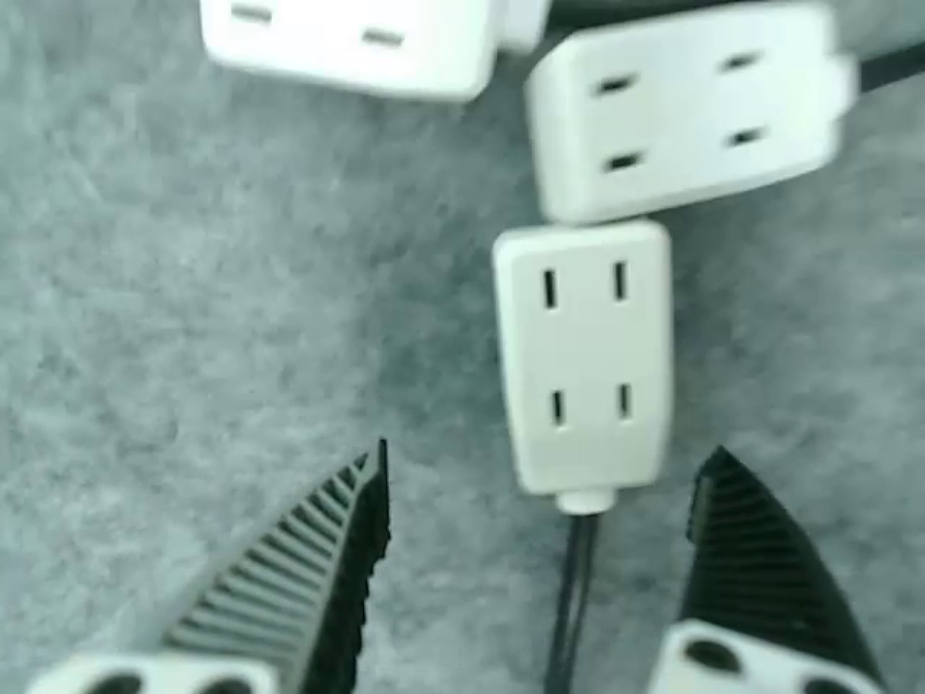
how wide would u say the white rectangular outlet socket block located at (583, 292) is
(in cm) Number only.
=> 3.0
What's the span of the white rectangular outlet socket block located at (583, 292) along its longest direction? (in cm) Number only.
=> 4.7
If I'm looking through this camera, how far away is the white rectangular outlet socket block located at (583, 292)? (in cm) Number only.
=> 11.2
